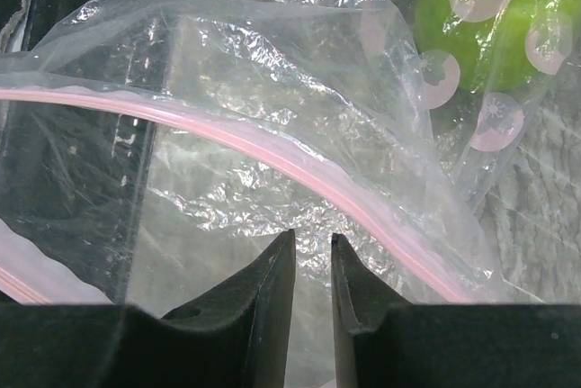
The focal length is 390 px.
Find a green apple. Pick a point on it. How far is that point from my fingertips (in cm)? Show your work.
Where the fingertips would meet: pixel (311, 242), depth ≈ 14.9 cm
Green apple: pixel (505, 23), depth ≈ 17.1 cm
Ahead = object depth − fingertip depth = 17.1 − 14.9 = 2.2 cm
Right of the fingertips ≈ 8.5 cm
Down from the fingertips ≈ -9.3 cm
Straight-line distance = √(ahead² + right² + down²) = √(2.2² + 8.5² + (-9.3)²) = 12.8 cm
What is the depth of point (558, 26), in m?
0.167
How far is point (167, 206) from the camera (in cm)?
20.7
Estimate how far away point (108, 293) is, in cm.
20.0
